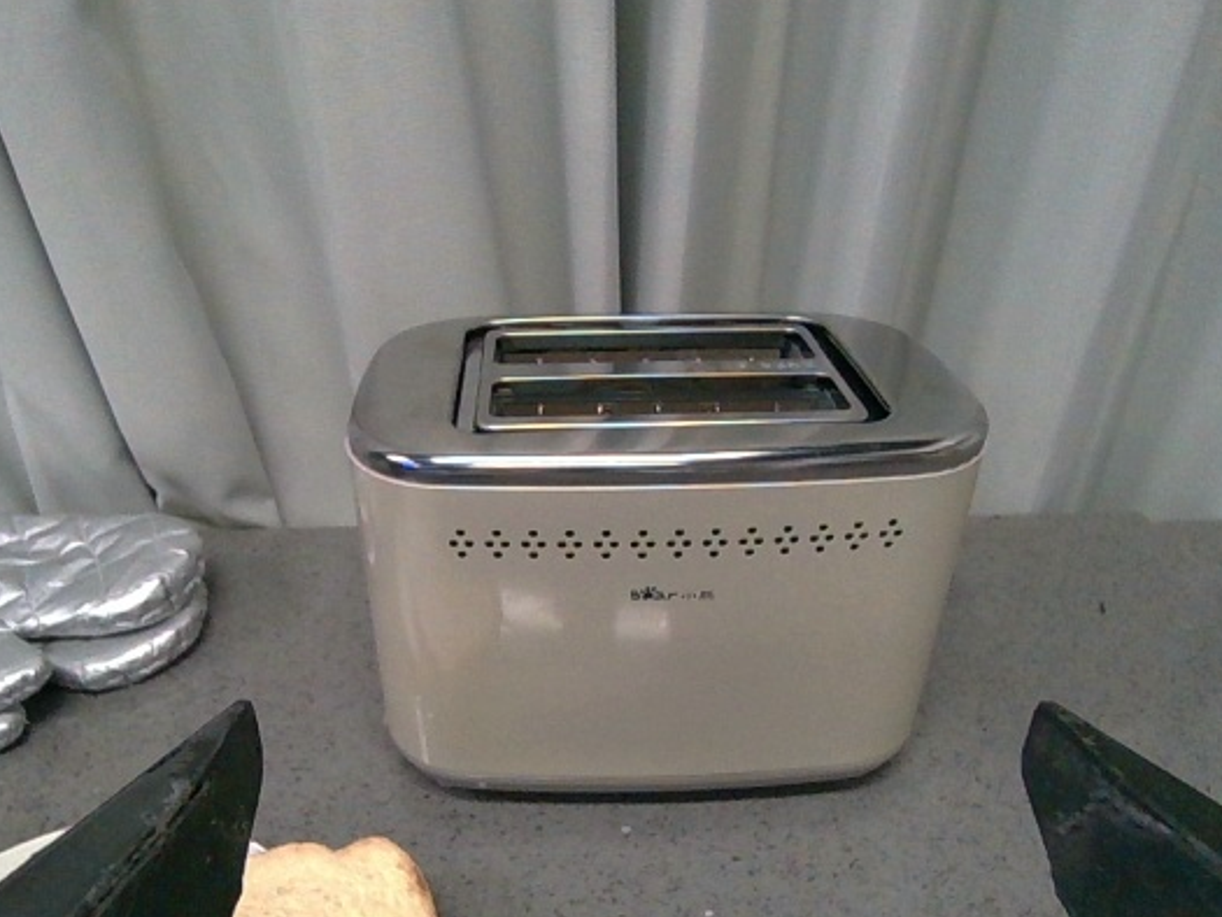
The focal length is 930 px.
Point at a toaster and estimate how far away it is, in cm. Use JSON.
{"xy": [657, 541], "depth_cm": 34.3}
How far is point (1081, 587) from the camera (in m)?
0.57
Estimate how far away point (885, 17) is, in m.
0.50
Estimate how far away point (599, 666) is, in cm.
37.6
